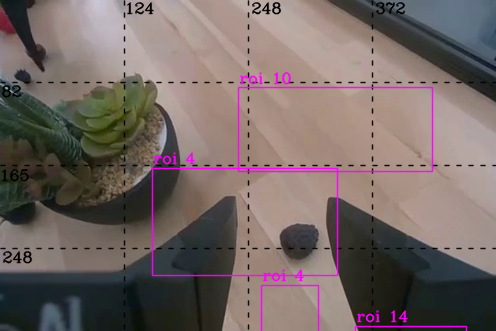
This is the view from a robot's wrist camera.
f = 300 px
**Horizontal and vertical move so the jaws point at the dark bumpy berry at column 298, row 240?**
right 0.018 meters; down 0.062 meters

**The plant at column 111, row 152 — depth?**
0.189 meters

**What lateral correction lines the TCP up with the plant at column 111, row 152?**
left 0.104 meters

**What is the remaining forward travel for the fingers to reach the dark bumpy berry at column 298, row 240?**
0.075 meters

